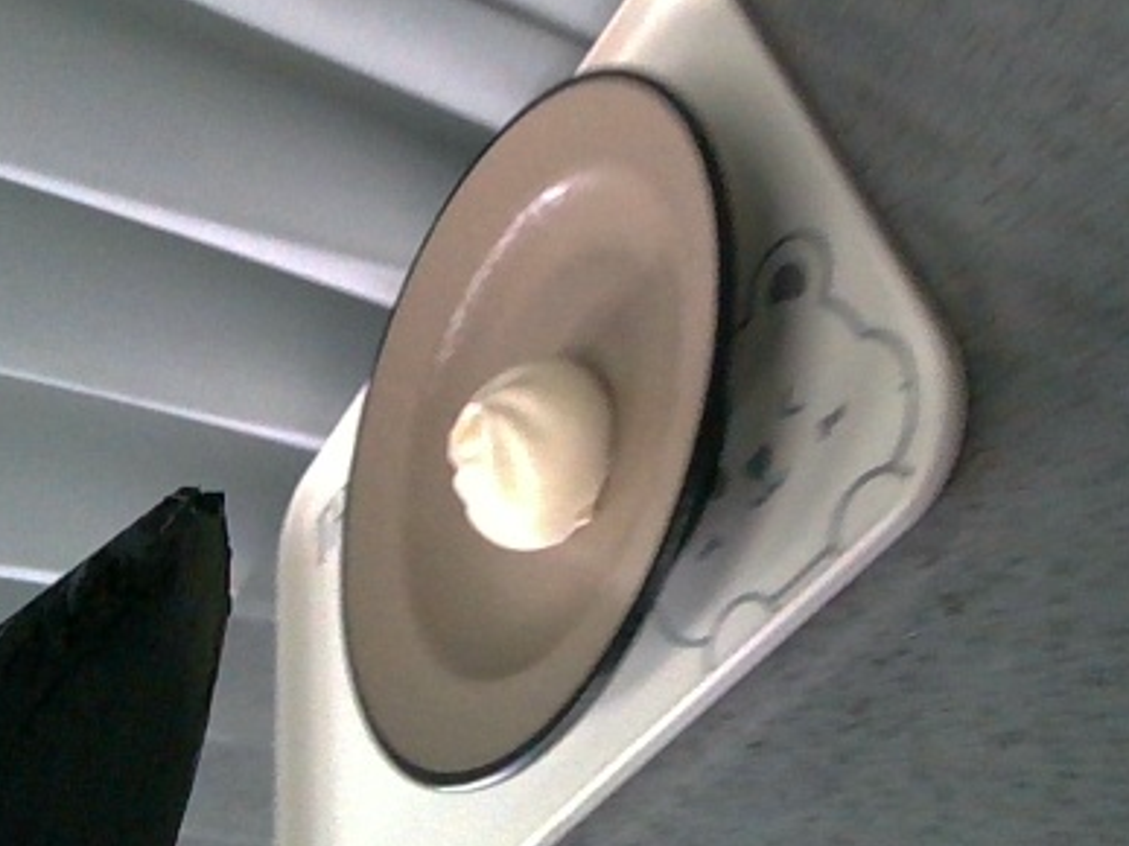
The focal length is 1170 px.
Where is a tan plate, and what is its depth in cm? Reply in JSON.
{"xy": [579, 243], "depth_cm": 39.0}
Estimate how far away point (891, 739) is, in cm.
26.1
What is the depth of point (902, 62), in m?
0.330
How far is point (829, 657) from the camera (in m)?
0.284
